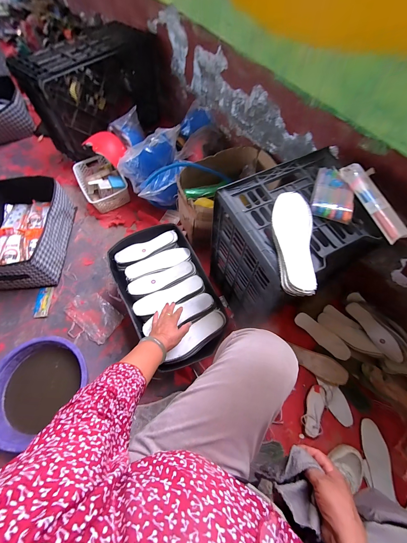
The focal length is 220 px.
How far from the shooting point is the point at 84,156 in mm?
1150

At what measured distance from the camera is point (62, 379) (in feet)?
2.43

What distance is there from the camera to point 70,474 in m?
0.20

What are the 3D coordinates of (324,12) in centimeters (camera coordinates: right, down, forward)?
(27.8, -59.5, 51.4)

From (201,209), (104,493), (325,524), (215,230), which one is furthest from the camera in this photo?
(201,209)

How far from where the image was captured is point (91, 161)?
3.799 ft

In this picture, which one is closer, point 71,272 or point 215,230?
point 215,230

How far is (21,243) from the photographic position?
36.05 inches

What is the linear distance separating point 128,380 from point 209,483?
0.730 ft

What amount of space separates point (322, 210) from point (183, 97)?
1142 mm

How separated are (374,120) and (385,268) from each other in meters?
0.44

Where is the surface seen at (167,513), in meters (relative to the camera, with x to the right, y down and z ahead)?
(-0.033, 0.224, 0.207)

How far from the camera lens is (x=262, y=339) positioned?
383 mm

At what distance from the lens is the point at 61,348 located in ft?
2.50

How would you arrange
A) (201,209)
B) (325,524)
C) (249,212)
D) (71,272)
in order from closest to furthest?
(325,524), (249,212), (201,209), (71,272)

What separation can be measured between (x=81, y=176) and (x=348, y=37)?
1132mm

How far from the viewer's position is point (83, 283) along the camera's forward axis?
926 mm

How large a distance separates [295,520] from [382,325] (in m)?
0.66

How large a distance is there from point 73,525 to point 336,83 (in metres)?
0.89

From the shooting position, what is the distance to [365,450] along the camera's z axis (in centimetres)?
68.1

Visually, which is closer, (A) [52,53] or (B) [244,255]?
(B) [244,255]

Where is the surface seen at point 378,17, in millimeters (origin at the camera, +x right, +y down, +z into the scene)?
(351, -508, 447)

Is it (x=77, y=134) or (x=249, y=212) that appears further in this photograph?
(x=77, y=134)
